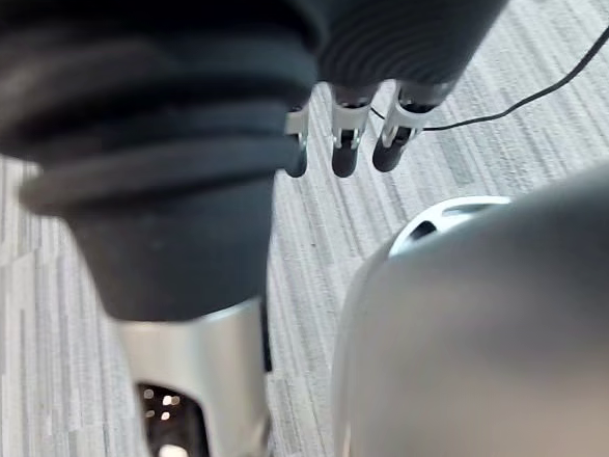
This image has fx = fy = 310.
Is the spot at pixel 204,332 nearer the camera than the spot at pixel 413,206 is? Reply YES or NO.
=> YES
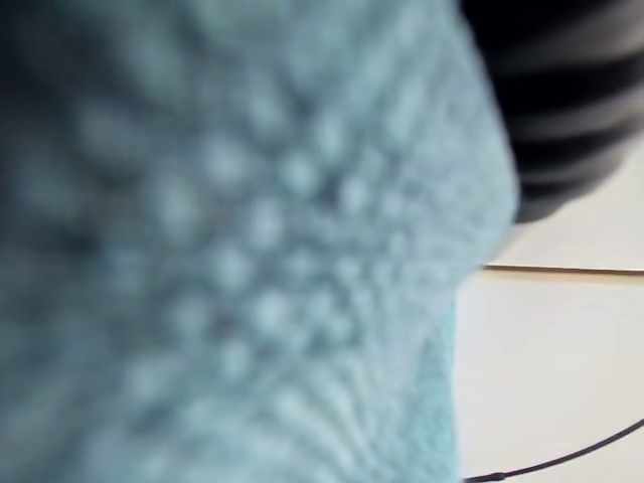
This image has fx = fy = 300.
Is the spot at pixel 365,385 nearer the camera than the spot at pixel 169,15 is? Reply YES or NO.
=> NO
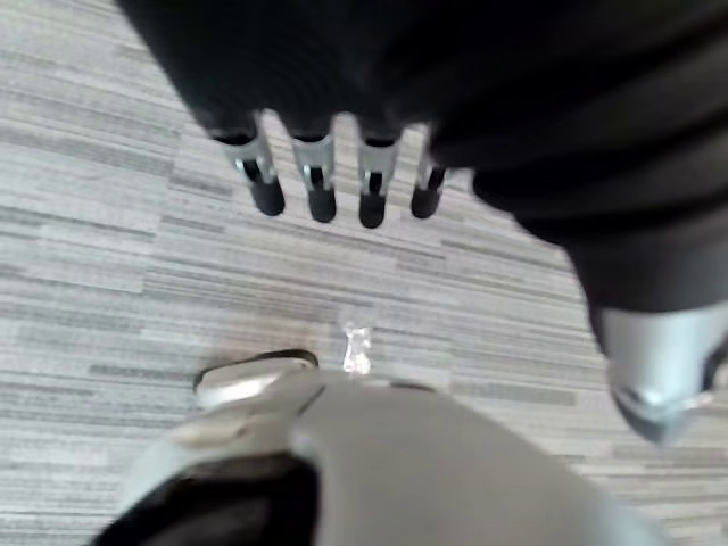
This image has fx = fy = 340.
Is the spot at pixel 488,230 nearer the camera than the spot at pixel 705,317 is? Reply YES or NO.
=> NO
